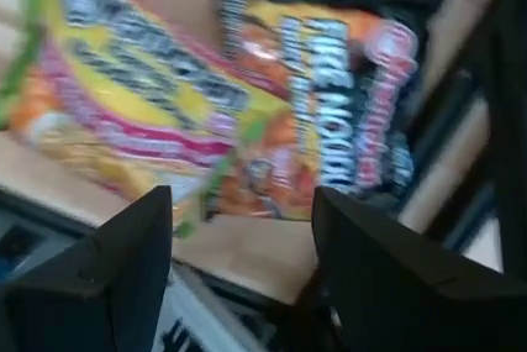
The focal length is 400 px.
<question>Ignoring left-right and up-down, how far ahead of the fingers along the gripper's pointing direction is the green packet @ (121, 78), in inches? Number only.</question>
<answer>3.4</answer>
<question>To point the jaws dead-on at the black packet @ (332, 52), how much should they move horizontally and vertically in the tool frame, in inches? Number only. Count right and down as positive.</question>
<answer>(2.2, -0.9)</answer>
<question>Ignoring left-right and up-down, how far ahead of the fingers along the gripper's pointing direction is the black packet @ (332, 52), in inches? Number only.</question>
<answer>4.6</answer>
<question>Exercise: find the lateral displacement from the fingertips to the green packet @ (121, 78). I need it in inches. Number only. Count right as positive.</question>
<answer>-2.0</answer>
